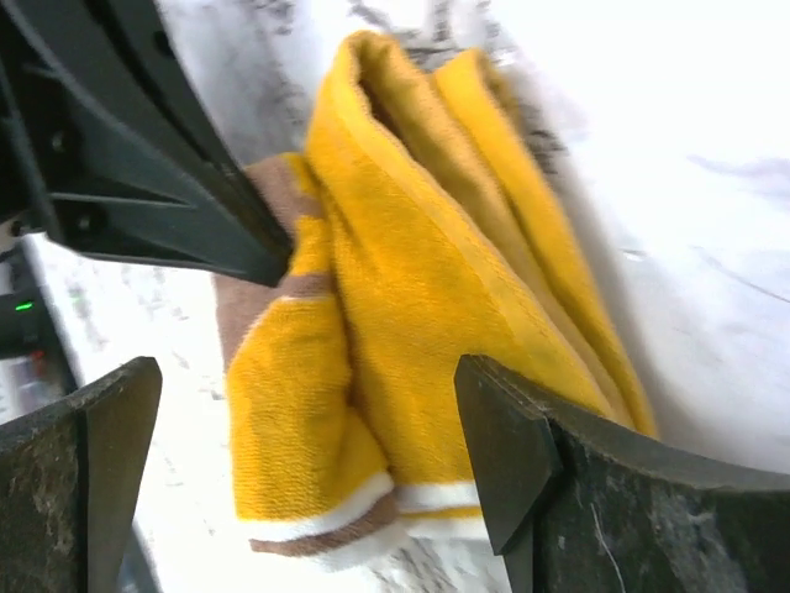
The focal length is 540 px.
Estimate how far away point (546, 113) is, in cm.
13.2
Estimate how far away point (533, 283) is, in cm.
12.8
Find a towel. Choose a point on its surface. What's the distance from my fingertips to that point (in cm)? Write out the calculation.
Where the fingertips would meet: at (310, 366), depth ≈ 14.9 cm
Towel: at (424, 283), depth ≈ 15.2 cm
Ahead = object depth − fingertip depth = 15.2 − 14.9 = 0.3 cm
Right of the fingertips ≈ 3.2 cm
Down from the fingertips ≈ -2.3 cm
Total distance = √(ahead² + right² + down²) = √(0.3² + 3.2² + (-2.3)²) = 4.0 cm
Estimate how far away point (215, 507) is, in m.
0.293
